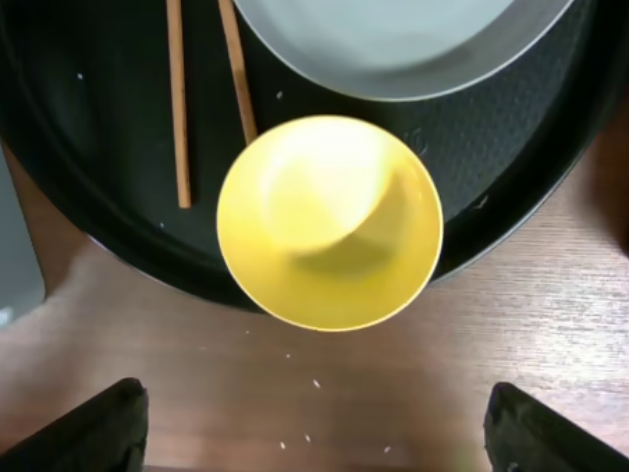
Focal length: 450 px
I need to know if the yellow bowl at pixel (330, 220) is closer than 0.2 m to the camera. Answer yes or no. No.
Which has the larger distance to the camera, the point at (48, 113) or the plate at pixel (401, 38)? The point at (48, 113).
How far into the scene is the point at (279, 128), counting from the camera? ~0.221 m.
What is the direct line distance between the yellow bowl at pixel (330, 220) and the plate at pixel (401, 38)? ~0.111 m.
